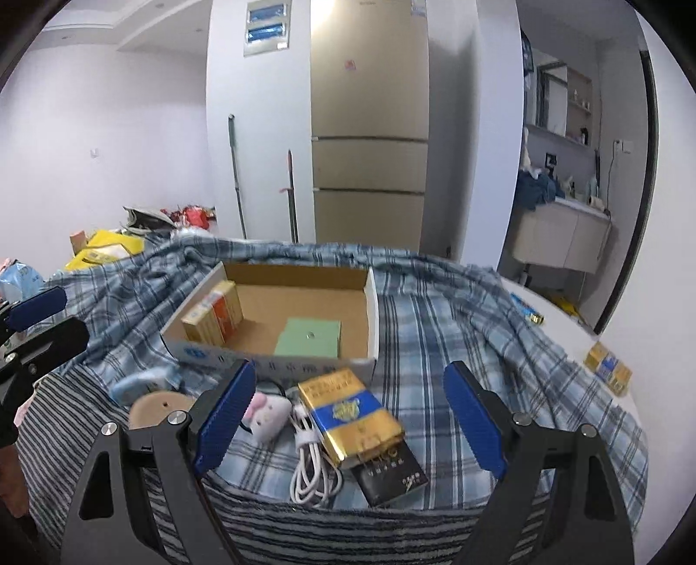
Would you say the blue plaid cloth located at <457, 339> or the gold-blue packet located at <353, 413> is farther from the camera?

The more distant is the blue plaid cloth.

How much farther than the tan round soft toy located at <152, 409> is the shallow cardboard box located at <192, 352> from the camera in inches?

Something like 3.0 inches.

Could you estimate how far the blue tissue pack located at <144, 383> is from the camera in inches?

It's roughly 7.9 inches from the lens.

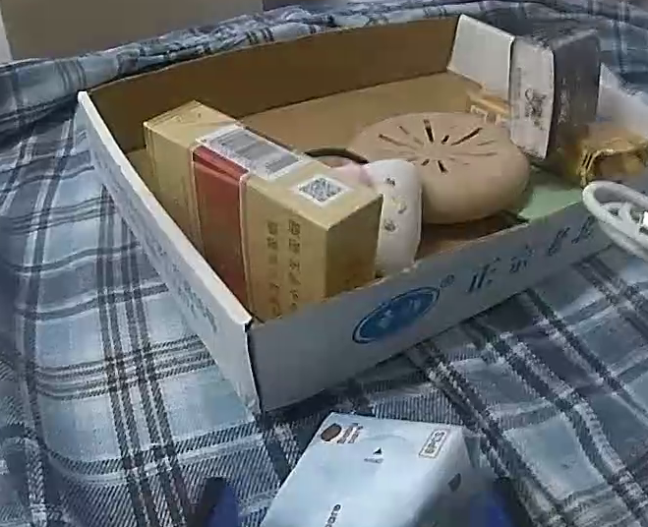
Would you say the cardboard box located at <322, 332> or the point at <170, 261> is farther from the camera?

The more distant is the point at <170, 261>.

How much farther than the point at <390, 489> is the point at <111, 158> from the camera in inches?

Something like 3.8 inches.

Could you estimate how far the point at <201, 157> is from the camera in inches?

It's roughly 7.2 inches from the lens.

